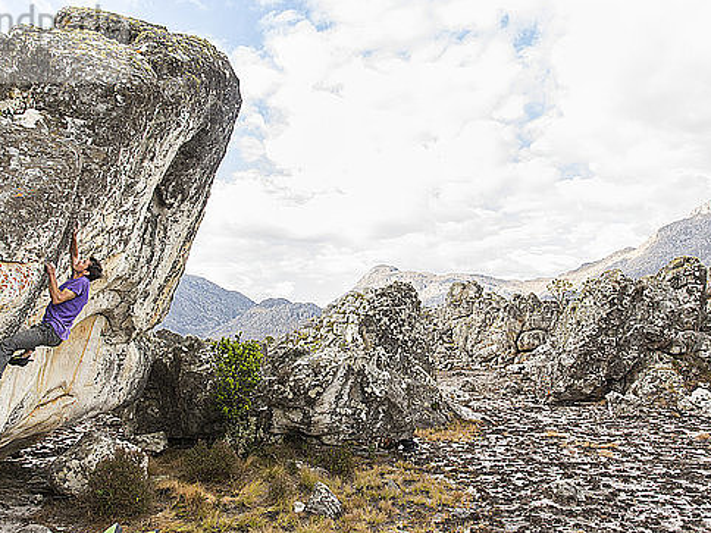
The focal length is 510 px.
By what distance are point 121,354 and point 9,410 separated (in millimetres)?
5706

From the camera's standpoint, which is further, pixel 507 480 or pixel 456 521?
pixel 507 480

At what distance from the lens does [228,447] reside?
62.5ft

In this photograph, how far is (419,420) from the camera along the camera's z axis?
2504cm

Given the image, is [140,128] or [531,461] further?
[531,461]

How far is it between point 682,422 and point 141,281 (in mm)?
27989

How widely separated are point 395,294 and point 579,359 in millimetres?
16007

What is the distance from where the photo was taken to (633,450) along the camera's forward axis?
2253cm

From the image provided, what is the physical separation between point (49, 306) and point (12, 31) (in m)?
5.79

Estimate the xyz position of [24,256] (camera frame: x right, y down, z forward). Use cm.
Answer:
(-598, -18, 919)

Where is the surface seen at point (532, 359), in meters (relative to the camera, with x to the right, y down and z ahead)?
(16.42, 8.61, 47.92)

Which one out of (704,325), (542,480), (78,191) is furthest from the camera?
(704,325)

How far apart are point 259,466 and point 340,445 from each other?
133 inches

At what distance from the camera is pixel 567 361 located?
3455cm

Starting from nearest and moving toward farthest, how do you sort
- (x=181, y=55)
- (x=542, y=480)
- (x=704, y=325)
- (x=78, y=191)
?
(x=78, y=191) → (x=181, y=55) → (x=542, y=480) → (x=704, y=325)

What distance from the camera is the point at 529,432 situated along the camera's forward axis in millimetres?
26201

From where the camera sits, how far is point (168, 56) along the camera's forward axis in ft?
41.7

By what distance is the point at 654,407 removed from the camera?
1218 inches

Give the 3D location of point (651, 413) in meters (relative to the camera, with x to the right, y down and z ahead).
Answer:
(17.22, 8.56, 30.13)

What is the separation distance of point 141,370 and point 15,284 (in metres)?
11.7

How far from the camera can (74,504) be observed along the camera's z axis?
580 inches

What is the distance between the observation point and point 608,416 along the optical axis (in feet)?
99.4

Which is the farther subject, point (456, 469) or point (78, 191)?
point (456, 469)
